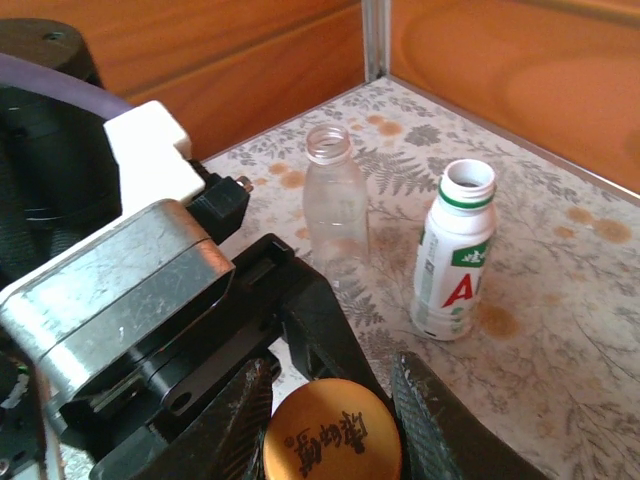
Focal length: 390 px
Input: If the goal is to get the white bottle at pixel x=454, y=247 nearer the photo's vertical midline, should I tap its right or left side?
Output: Right
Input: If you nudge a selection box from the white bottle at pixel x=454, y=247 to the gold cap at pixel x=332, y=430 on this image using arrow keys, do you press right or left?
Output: Left
